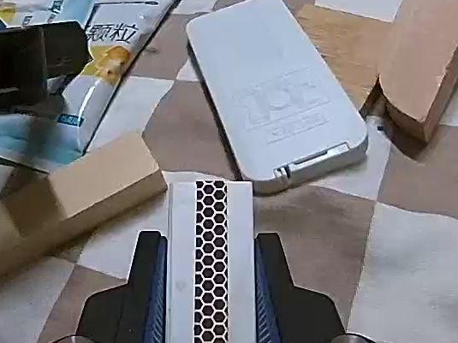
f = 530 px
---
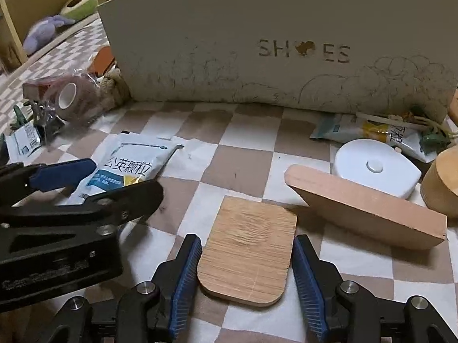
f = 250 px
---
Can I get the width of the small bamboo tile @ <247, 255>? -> About 4.1 cm across.
